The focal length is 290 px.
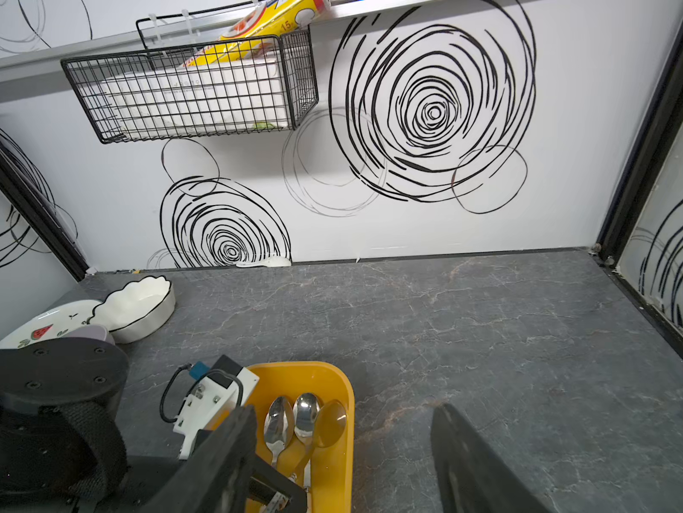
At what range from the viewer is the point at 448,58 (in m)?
0.43

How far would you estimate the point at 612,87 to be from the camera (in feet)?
1.35

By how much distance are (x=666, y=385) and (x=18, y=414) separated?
21.87 inches

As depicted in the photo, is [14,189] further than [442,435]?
Yes

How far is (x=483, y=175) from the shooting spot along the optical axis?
504 millimetres

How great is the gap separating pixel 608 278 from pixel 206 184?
742 millimetres

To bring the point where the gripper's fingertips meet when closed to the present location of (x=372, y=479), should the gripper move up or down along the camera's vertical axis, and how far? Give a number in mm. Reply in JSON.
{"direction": "down", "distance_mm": 163}

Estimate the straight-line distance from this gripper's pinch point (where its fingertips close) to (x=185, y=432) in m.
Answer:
0.21

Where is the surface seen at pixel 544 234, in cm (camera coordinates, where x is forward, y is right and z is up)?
(53.5, 38.1, 3.8)

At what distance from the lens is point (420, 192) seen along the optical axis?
53.8cm

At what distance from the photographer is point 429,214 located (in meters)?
0.56

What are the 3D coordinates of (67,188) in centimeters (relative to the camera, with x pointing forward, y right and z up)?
(66.2, -63.1, 14.6)

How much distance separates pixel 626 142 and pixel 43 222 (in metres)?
1.19

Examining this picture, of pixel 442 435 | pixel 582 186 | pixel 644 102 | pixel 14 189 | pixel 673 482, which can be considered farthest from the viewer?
pixel 14 189

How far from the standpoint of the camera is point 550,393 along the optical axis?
331 millimetres

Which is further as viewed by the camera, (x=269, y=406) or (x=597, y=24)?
(x=597, y=24)

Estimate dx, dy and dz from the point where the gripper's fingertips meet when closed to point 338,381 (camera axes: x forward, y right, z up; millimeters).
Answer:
(225, -5, -79)

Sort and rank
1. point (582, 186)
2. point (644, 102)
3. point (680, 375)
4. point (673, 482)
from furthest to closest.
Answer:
1. point (582, 186)
2. point (644, 102)
3. point (680, 375)
4. point (673, 482)

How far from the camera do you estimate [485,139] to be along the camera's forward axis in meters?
0.48

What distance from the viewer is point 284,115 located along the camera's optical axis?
32.5 centimetres

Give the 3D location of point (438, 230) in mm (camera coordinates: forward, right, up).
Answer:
(567, 192, 48)

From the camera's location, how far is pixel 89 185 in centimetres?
65.0

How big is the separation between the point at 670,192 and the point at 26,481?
0.73 m

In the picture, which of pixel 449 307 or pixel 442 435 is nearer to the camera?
pixel 442 435

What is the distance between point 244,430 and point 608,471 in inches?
14.25

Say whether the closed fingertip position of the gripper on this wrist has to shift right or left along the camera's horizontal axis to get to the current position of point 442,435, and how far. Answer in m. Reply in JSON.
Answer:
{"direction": "right", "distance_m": 0.030}

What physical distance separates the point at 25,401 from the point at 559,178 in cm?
65.9
